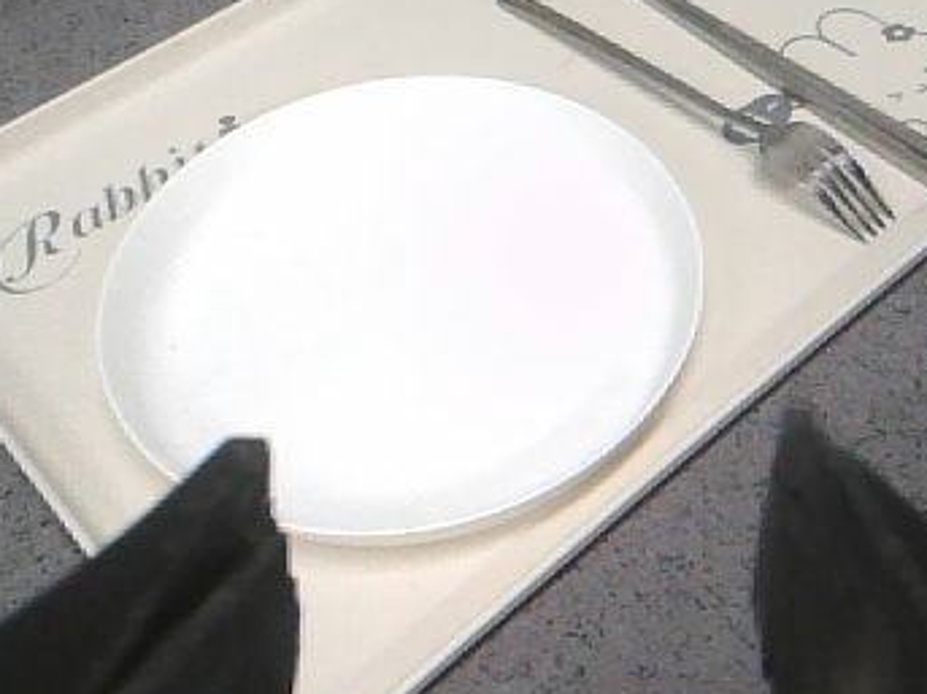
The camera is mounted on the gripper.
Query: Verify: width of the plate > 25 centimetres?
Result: nope
